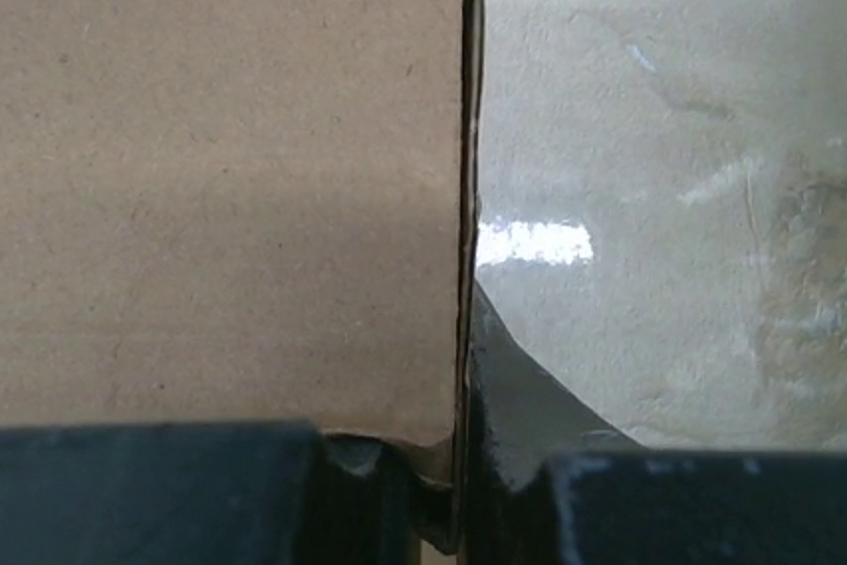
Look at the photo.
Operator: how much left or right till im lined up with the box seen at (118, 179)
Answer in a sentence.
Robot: In the left-right direction, the box seen at (118, 179) is displaced from the claw by 1.2 inches left.
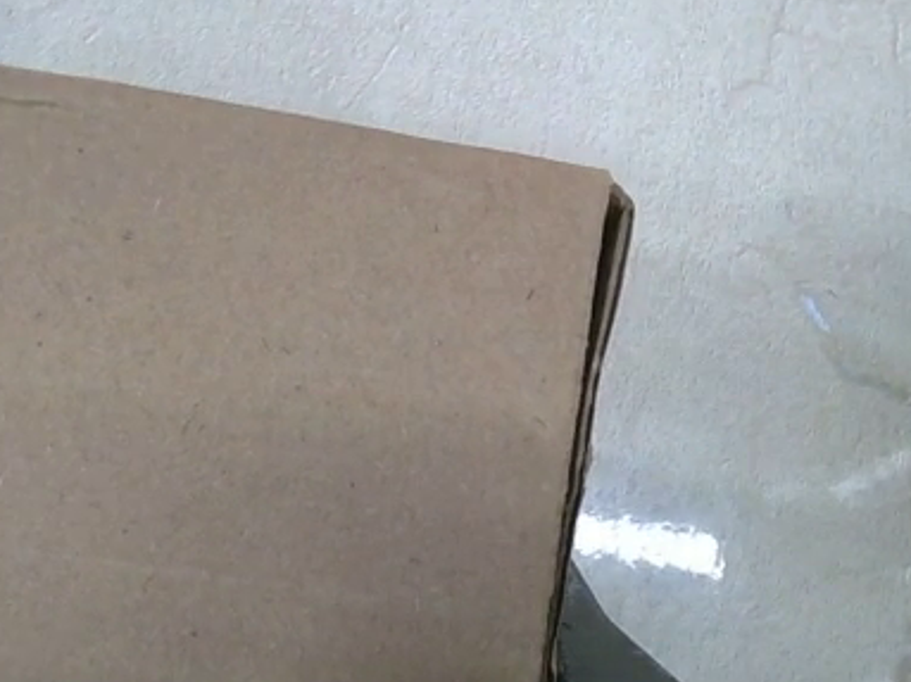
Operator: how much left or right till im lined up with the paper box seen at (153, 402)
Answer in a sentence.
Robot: In the left-right direction, the paper box seen at (153, 402) is displaced from the claw by 1.2 inches left.
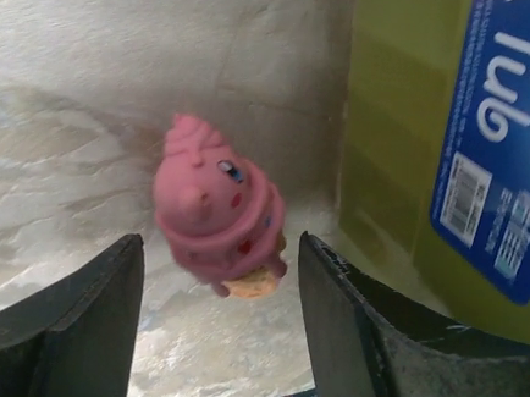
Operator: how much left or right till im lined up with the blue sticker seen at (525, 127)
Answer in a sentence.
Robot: In the left-right direction, the blue sticker seen at (525, 127) is displaced from the claw by 2.0 inches right.
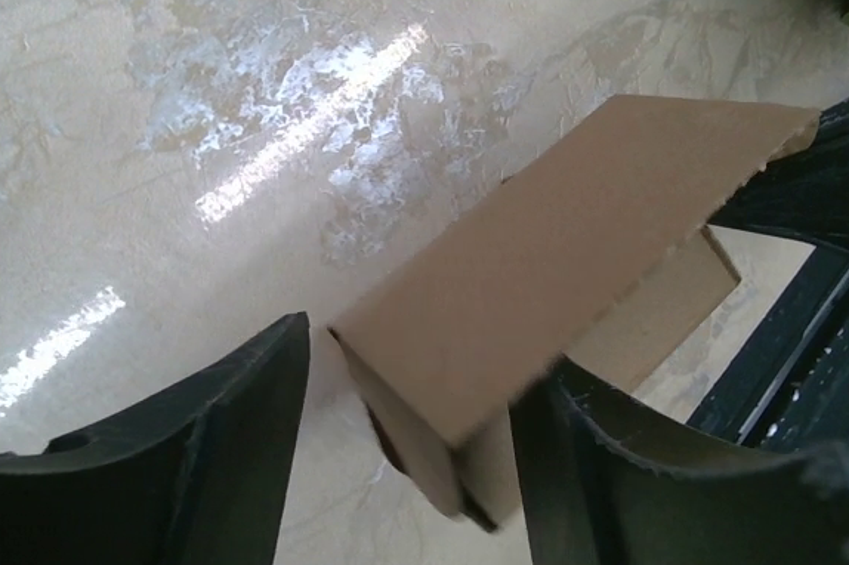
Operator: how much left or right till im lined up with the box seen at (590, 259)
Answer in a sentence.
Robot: In the left-right direction, the box seen at (590, 259) is displaced from the claw by 1.7 inches right.
